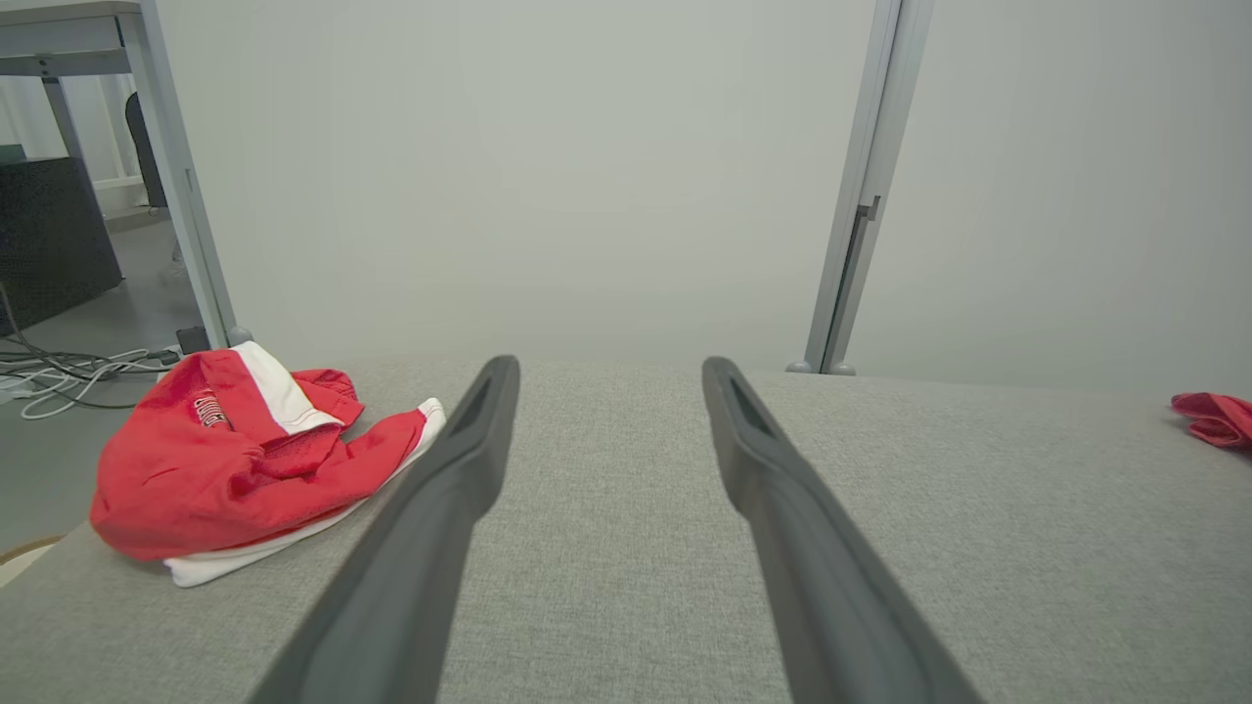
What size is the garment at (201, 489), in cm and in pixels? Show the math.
Actual size ≈ 16.9 cm
Edges: (125, 554), (341, 373)
Apparent size = √((341 − 125)² + (554 − 373)²) = 282 px
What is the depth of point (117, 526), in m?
0.230
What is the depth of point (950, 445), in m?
0.354
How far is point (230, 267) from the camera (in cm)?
79.8
